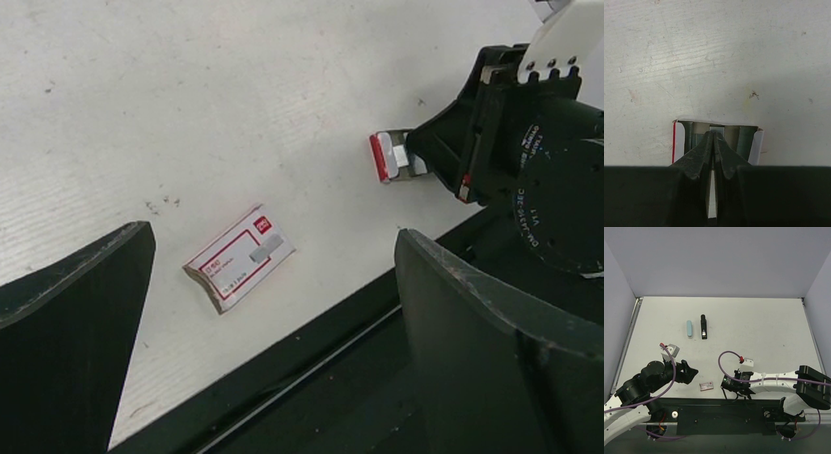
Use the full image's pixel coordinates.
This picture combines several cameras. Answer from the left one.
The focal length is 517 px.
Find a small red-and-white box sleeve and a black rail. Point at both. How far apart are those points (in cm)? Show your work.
Small red-and-white box sleeve: pixel (240, 259), depth ≈ 33.8 cm
Black rail: pixel (305, 363), depth ≈ 35.5 cm
Offset in the image plane ≈ 8.7 cm
Depth offset = 35.5 - 33.8 = 1.7 cm
Total distance = sqrt(offset in the image plane^2 + depth offset^2) = sqrt(8.7^2 + 1.7^2) = 8.9 cm
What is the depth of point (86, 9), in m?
0.35
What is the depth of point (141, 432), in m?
0.30
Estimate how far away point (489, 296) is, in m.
0.09
